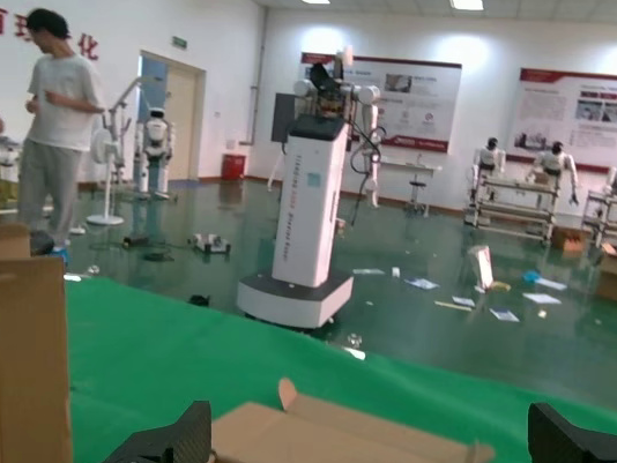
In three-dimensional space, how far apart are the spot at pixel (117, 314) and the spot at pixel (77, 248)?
The spot at pixel (77, 248) lies at a distance from the spot at pixel (117, 314) of about 3.14 metres.

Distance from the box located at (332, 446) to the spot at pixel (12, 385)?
The direct distance between the spot at pixel (12, 385) and the box located at (332, 446) works out to 0.33 metres.

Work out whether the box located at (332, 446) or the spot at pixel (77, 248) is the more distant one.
Of the box located at (332, 446) and the spot at pixel (77, 248), the more remote from the camera is the spot at pixel (77, 248).

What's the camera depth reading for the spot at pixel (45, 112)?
From the viewpoint of this photo, the spot at pixel (45, 112) is 3.01 metres away.

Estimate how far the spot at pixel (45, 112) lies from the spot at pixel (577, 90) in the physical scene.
The estimated distance from the spot at pixel (45, 112) to the spot at pixel (577, 90) is 6.90 metres.

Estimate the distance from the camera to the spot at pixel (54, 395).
The distance between the lens and the spot at pixel (54, 395) is 0.39 metres.

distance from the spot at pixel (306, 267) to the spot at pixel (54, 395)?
The spot at pixel (306, 267) and the spot at pixel (54, 395) are 2.21 metres apart.

